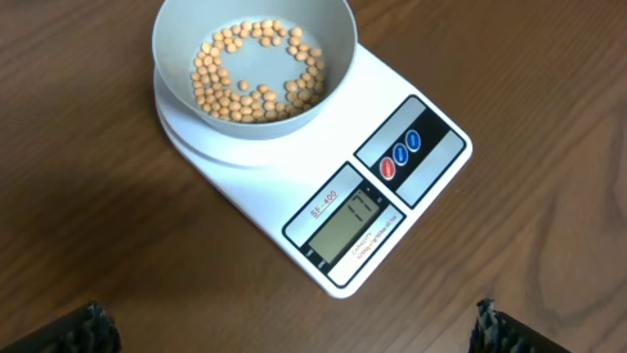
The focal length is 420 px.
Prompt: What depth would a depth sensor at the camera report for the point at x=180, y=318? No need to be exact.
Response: 266 mm

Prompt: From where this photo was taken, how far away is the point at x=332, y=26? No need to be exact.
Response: 273 mm

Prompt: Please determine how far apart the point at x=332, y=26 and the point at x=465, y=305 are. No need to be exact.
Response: 205 mm

